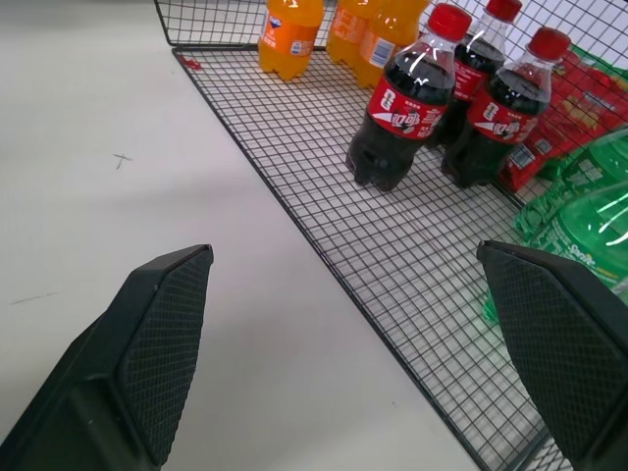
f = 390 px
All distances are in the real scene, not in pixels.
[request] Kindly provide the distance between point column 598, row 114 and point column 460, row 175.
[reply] approx. 19.0 cm
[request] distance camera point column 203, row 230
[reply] approx. 28.4 cm
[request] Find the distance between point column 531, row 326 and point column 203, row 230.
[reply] approx. 24.0 cm
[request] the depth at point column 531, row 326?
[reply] approx. 7.9 cm
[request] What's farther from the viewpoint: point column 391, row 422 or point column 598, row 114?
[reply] point column 598, row 114
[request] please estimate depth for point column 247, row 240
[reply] approx. 29.1 cm
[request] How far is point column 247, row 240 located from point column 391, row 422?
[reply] approx. 15.7 cm
